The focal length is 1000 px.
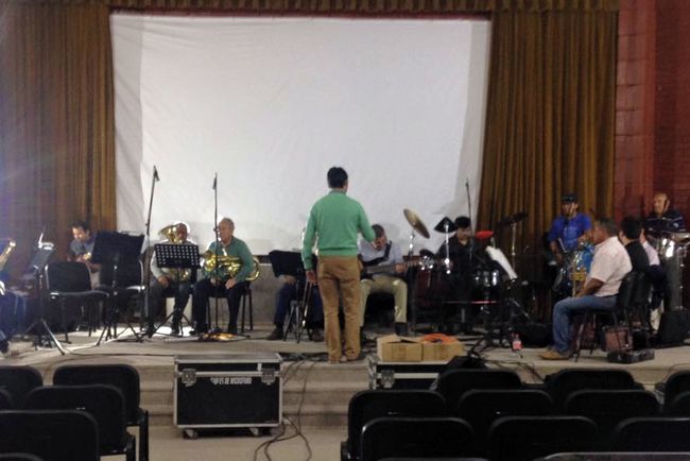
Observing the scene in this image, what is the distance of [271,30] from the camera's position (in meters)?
11.6

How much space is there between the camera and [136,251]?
10.4m

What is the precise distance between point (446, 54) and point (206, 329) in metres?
4.28

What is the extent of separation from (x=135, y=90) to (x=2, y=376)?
7095mm

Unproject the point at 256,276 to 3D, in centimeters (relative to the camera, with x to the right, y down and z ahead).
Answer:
(-94, 49, 1059)

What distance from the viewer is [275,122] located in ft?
38.2

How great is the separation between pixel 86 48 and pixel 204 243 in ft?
8.67

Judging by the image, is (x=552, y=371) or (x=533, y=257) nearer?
(x=552, y=371)

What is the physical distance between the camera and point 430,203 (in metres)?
11.7

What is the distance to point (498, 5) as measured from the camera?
11.7 m

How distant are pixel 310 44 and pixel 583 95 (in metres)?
3.22

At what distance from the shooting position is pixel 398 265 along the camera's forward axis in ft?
33.5

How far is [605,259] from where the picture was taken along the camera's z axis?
840 centimetres

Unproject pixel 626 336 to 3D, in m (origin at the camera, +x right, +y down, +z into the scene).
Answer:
(2.42, 0.91, 8.63)

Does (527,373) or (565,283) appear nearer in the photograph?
(527,373)

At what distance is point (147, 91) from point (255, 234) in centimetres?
209

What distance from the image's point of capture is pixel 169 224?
11555 mm

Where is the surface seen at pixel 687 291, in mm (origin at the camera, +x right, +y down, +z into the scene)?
(3942, 703, 11562)

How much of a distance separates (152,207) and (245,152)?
1262 mm

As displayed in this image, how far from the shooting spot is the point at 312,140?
38.3 ft

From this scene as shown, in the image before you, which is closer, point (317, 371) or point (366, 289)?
point (317, 371)
